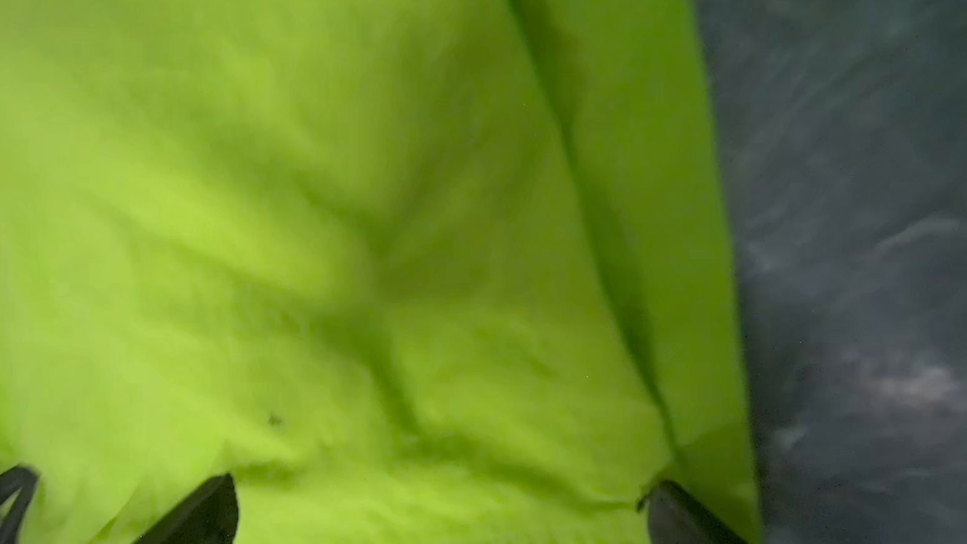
Before grasping the lime cloth at <375, 334>, does the gripper need to go left? Answer yes or no.
Answer: Yes
Would moving the gripper 6 cm in its pointing direction leave it still before the lime cloth at <375, 334>? Answer yes or no.
Answer: No
How far above or below the gripper's pointing line does the lime cloth at <375, 334> sit in the in-hand camera, in cm? Use signs: + is down.
Answer: -1.3
